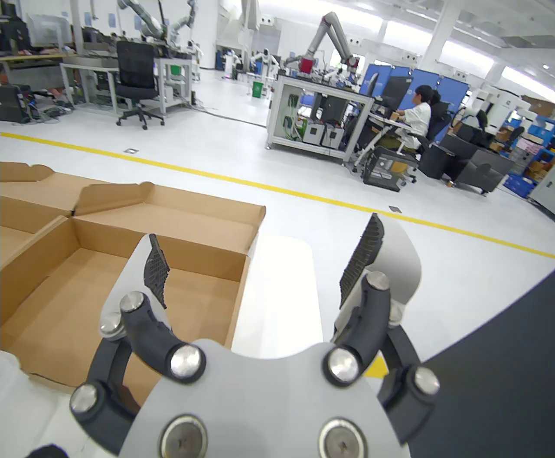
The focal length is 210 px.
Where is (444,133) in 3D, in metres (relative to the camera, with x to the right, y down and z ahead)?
(3.096, -1.517, 3.323)

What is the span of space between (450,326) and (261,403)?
1.748 metres

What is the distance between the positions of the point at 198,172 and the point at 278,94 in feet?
5.000

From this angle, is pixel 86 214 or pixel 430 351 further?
pixel 430 351

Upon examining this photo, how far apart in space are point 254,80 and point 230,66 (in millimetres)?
895

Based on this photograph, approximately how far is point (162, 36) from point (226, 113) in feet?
5.105

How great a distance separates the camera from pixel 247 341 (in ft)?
0.976

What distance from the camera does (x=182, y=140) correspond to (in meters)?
2.923

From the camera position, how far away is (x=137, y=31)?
3.945 meters

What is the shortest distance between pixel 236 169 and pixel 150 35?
2606 millimetres

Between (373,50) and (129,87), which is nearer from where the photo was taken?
(129,87)

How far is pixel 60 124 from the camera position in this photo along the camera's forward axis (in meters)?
2.774

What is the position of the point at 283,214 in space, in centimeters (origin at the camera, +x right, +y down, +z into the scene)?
(15.3, -6.0, 185.9)

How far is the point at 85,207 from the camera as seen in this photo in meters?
0.375

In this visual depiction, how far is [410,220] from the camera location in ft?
7.069

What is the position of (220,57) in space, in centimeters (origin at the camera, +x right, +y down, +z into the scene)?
(-132.2, -485.5, 595.9)

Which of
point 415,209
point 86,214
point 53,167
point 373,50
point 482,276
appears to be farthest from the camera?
point 373,50

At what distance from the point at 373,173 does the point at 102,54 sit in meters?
4.655

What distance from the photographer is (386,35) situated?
4680 millimetres

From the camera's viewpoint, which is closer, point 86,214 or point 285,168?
point 86,214

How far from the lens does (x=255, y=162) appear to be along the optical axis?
2685 millimetres

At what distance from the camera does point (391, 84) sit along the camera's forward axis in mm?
2631

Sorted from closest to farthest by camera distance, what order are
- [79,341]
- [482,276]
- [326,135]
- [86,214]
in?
[79,341] < [86,214] < [482,276] < [326,135]
